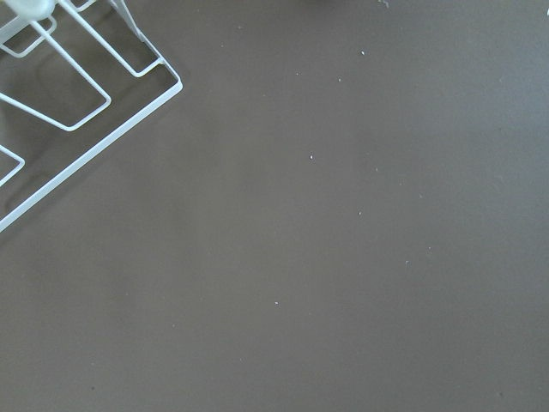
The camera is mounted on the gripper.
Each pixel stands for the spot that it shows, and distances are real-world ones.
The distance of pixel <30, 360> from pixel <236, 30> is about 12.9 in.
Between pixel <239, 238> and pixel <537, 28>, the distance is 13.8 in.
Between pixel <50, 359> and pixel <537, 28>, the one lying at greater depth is pixel <537, 28>.
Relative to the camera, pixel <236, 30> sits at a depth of 14.1 in.
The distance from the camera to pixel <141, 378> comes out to 12.9 in.
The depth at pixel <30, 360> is 12.7 in.
